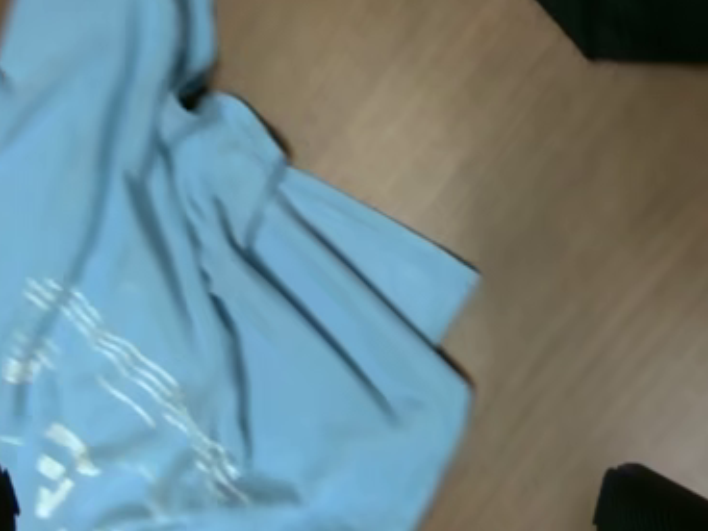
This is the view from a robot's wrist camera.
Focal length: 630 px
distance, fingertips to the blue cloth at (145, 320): 0.351 m
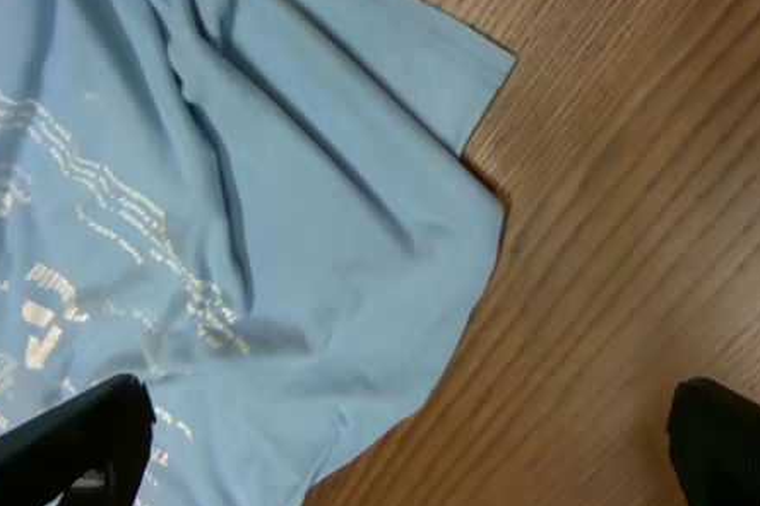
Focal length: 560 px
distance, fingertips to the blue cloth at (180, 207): 0.256 m
